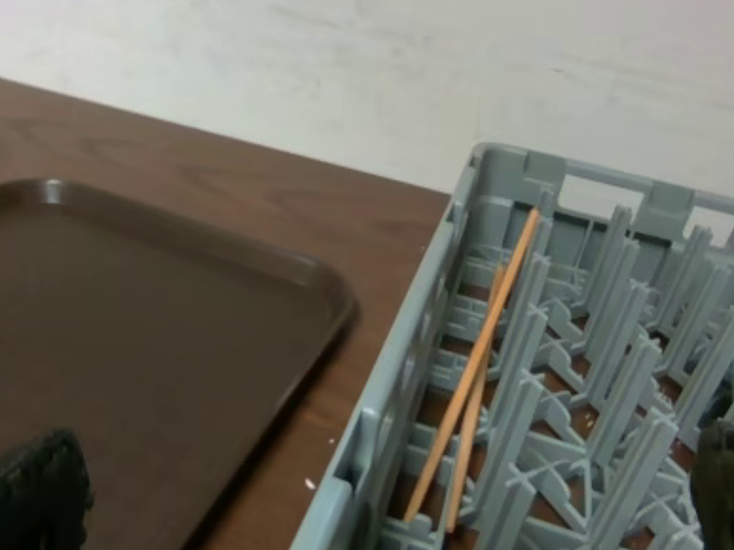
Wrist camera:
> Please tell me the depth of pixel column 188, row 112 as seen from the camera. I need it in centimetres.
66.8
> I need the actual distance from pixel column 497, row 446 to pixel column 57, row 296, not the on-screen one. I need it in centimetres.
28.7
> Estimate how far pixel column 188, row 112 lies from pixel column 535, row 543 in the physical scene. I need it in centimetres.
55.9
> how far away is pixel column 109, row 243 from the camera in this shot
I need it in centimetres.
45.3
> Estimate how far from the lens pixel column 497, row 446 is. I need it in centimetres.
27.4
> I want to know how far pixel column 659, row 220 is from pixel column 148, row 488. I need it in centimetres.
39.1
